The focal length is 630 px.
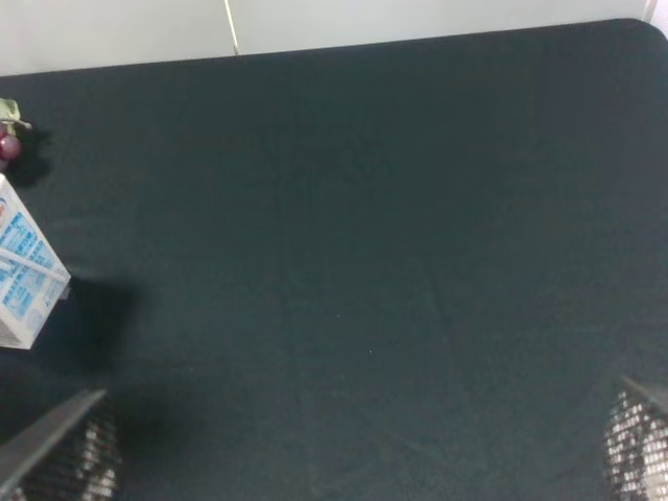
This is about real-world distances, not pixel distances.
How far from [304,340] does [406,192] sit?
0.155m

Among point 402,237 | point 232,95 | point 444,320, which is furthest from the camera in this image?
point 232,95

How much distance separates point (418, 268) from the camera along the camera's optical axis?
444mm

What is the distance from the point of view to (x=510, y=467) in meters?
0.347

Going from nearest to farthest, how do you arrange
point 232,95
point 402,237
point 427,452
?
point 427,452, point 402,237, point 232,95

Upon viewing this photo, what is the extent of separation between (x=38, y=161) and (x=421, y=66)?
0.360m

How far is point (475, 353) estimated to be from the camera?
395 millimetres

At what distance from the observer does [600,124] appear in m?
0.530

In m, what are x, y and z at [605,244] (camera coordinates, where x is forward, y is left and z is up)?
(0.445, -0.192, 0.007)

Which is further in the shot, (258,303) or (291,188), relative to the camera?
(291,188)

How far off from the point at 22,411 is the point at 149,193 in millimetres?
196

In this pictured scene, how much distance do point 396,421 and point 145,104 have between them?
1.292 ft

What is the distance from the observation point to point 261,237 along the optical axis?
0.474 metres

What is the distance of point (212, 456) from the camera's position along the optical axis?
36.4 cm

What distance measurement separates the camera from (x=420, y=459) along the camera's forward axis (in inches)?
13.91

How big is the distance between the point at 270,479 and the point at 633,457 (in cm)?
27.2

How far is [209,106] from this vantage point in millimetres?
590

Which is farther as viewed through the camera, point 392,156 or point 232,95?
point 232,95

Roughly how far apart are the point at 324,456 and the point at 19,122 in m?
0.392

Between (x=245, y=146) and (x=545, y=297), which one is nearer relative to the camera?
(x=545, y=297)

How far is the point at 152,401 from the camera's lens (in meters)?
0.390

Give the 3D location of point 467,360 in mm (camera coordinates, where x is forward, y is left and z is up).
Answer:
(392, -84, -66)

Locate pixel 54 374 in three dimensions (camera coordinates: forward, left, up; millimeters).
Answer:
(408, 178, -77)
